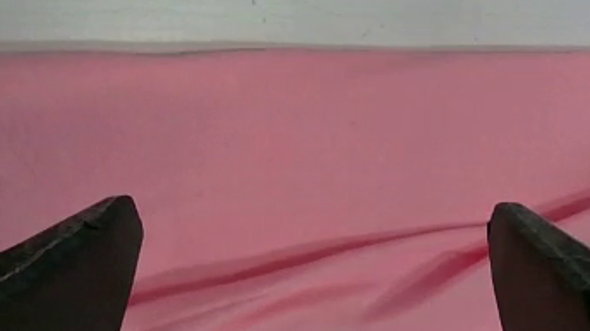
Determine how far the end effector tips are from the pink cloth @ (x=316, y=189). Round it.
0.13 m
